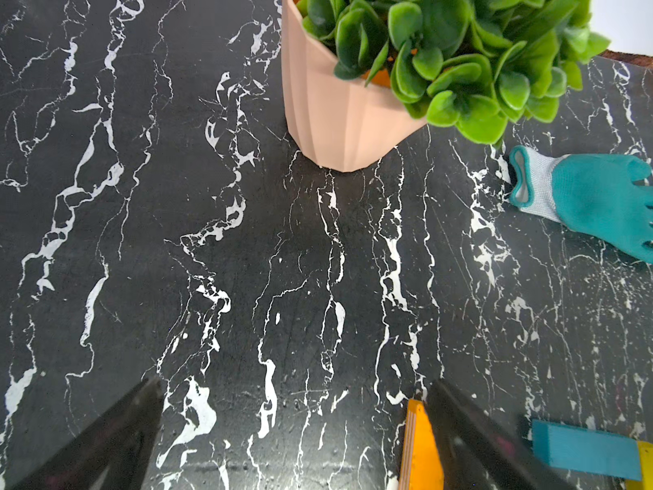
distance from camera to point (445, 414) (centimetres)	9.5
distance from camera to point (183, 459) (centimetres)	18.9
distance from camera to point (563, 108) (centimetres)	36.0
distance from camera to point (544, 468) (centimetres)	6.9
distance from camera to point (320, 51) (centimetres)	14.2
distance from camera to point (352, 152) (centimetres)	21.2
